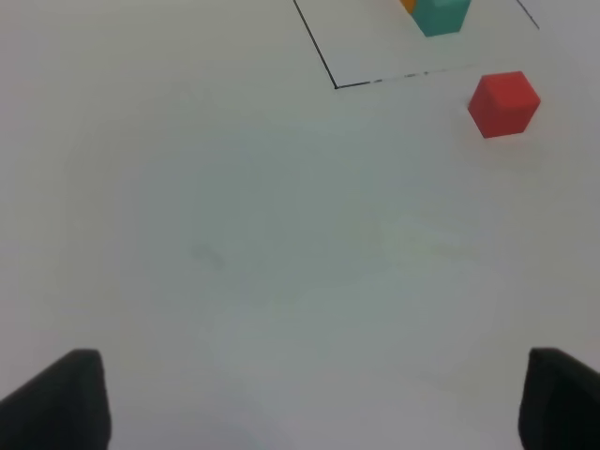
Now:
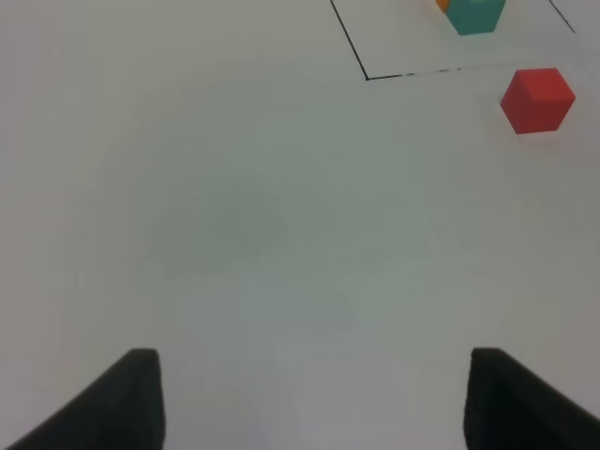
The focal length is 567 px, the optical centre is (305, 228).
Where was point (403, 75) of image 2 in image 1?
[371, 82]
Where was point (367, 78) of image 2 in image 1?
[336, 86]
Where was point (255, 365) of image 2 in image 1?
[235, 391]
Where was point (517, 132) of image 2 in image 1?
[485, 136]
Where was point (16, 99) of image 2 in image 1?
out of view
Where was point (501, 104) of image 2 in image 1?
[468, 108]
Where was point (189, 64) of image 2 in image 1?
[155, 78]
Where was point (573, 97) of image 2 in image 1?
[538, 101]
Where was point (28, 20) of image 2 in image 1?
out of view
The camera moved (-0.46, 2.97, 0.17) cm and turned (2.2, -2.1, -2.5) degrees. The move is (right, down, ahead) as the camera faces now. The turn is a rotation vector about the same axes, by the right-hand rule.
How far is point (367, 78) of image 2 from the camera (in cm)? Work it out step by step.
Match in image 1: (336, 86)
Lens distortion: small
Corrected for the turn = (336, 86) rotated by (-2.2, 2.1, 2.5) degrees = (362, 110)
Disparity in y = 110 − 78 = 32 px
Pixels from centre = 110 − 228 = -118 px
Depth = (focal length × move down − pixels from centre × move ahead) / disparity = (567 × 2.97 − (-118) × 0.17) / 32 = (1683.99 − (-20.06)) / 32 = 1704.05 / 32 = 53.3 cm
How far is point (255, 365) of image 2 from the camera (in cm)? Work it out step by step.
Match in image 1: (235, 391)
Lens distortion: small
Corrected for the turn = (235, 391) rotated by (-2.2, 2.1, 2.5) degrees = (248, 411)
Disparity in y = 411 − 365 = 46 px
Pixels from centre = 411 − 228 = 183 px
Depth = (focal length × move down − pixels from centre × move ahead) / disparity = (567 × 2.97 − 183 × 0.17) / 46 = (1683.99 − 31.11) / 46 = 1652.88 / 46 = 35.9 cm
